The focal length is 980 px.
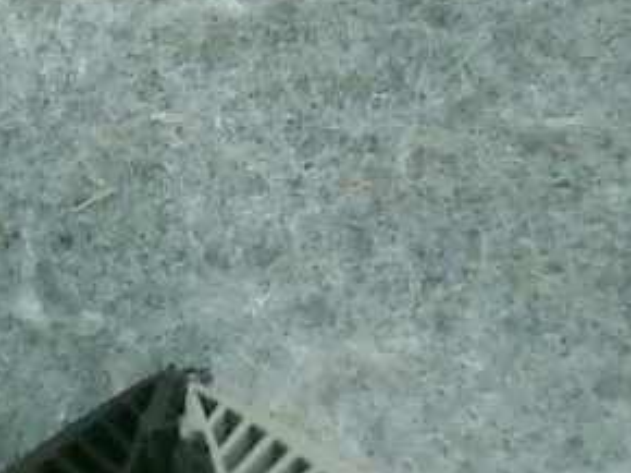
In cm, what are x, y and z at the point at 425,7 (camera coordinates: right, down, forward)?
(1.6, -3.3, 14.3)

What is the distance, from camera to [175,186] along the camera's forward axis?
0.451ft

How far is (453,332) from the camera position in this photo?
5.43 inches

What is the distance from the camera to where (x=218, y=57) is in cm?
14.0

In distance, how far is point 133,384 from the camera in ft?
0.436

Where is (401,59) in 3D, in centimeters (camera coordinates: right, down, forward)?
(1.2, -2.5, 14.2)

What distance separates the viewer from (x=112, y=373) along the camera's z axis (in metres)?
0.134

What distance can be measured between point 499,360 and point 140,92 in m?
0.063

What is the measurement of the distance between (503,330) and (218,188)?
44 millimetres

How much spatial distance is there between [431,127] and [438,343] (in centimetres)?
3.0

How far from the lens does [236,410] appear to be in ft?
0.374

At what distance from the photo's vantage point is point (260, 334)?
0.136 metres

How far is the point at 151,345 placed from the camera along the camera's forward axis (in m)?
0.135

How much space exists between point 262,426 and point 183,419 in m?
0.012

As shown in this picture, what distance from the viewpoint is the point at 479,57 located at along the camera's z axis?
0.143 metres

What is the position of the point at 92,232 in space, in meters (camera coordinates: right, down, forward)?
(-0.031, -0.001, 0.136)
